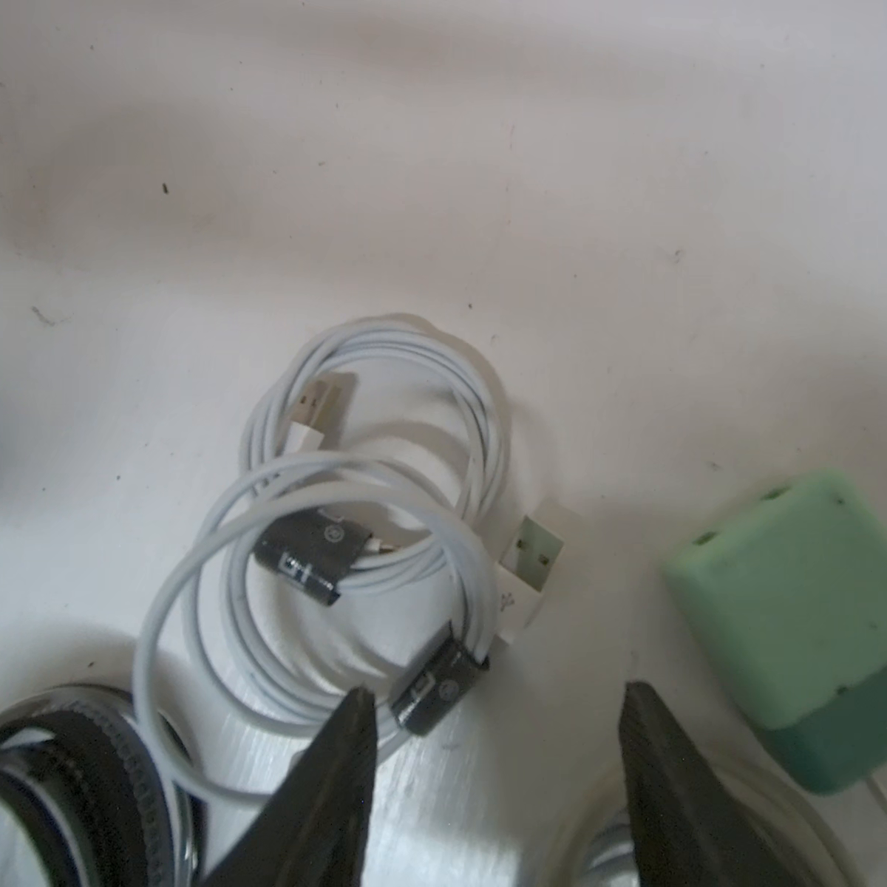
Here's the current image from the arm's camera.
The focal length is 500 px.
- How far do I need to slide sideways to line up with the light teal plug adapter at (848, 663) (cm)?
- Right by 6.7 cm
